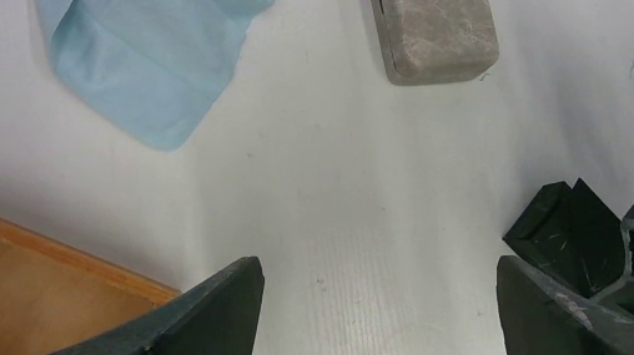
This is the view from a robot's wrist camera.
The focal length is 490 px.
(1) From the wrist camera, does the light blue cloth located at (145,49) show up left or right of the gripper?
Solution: Left.
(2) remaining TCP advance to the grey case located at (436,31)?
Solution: Approx. 181mm.
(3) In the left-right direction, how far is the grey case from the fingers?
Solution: 34mm to the right.
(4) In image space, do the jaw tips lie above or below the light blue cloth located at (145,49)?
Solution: Below.
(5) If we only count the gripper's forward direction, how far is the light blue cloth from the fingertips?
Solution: Approx. 146mm.
